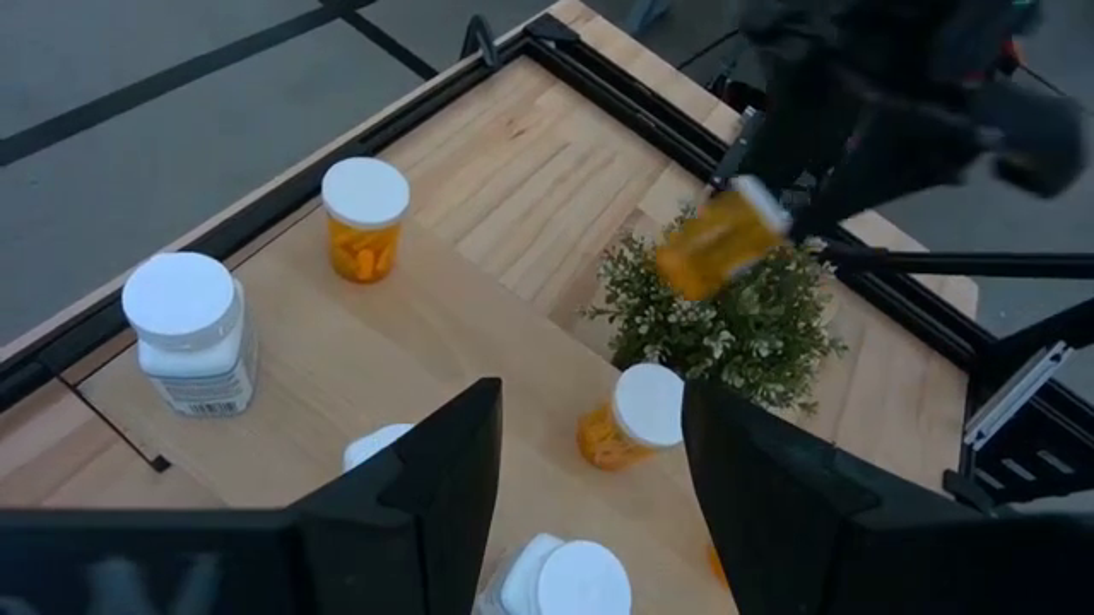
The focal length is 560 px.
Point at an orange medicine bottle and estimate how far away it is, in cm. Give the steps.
Position in the image: (739, 228)
Opposite edges: (670, 286), (773, 197)
Size in pixels = √((773 - 670)² + (286 - 197)²) = 136 px
True size ≈ 7.2 cm
Depth = focal length · true size / size in pixels = 560 · 7.2 / 136 = 29.6 cm
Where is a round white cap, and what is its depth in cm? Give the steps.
Position in the image: (646, 400)
Opposite edges: (646, 444), (649, 364)
Size in pixels = √((649 - 646)² + (444 - 364)²) = 80 px
True size ≈ 4.3 cm
Depth = focal length · true size / size in pixels = 560 · 4.3 / 80 = 30.1 cm
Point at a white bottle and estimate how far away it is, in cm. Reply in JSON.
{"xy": [183, 308], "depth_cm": 22.0}
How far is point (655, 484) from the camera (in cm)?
34.0
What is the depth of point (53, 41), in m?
1.499
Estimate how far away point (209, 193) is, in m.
1.428
